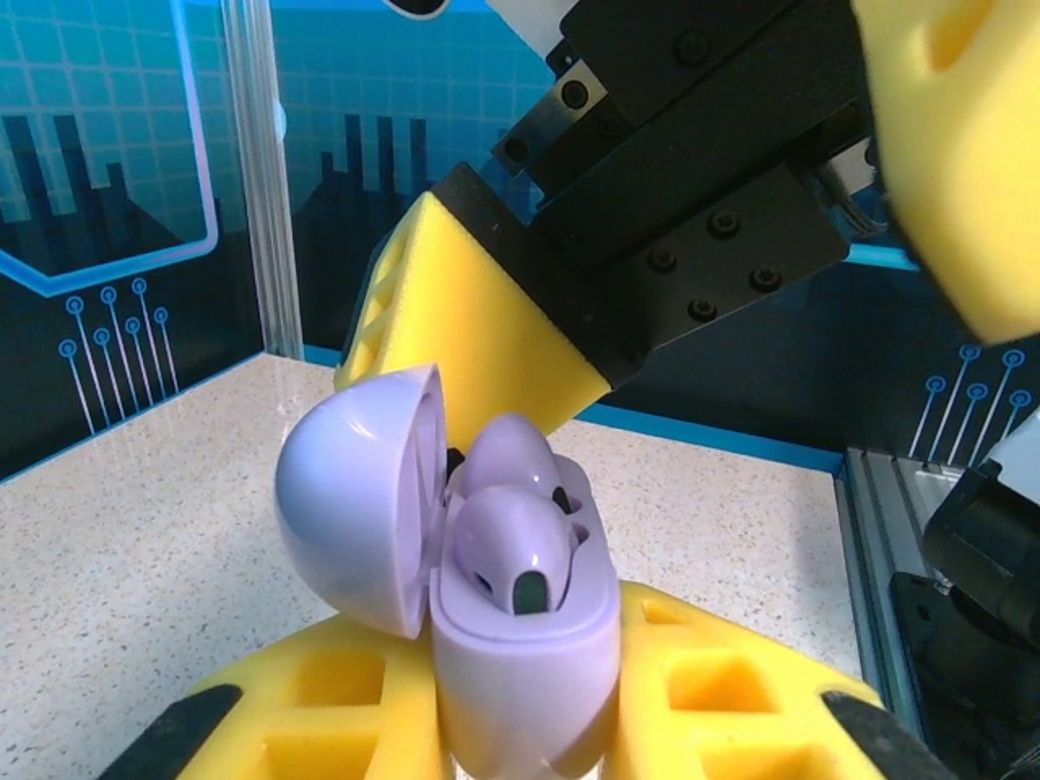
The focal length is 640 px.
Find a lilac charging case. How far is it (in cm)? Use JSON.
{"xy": [496, 545], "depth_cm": 6.2}
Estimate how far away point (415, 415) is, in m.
0.071
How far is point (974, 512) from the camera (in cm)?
34.6
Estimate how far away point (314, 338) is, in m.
0.889
